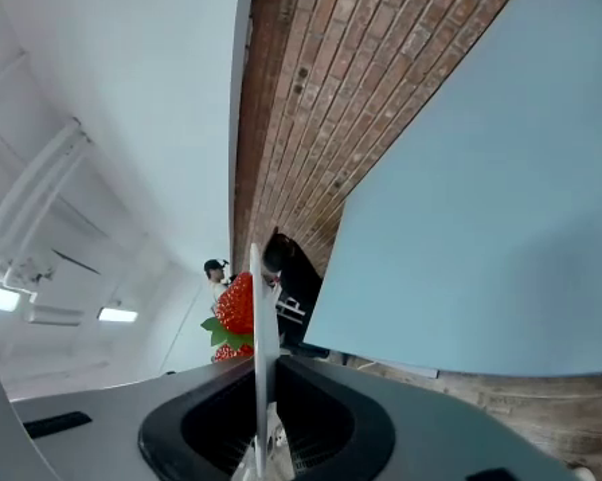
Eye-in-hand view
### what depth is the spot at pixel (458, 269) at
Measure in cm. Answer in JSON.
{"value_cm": 29.6}

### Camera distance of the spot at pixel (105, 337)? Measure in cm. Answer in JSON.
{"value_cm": 242.4}

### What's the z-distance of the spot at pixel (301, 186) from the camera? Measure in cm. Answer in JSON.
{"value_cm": 119.3}

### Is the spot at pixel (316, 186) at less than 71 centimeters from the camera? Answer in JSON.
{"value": false}

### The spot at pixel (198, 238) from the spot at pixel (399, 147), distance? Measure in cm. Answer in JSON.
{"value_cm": 223.2}

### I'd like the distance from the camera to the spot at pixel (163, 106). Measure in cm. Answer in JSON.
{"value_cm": 74.4}

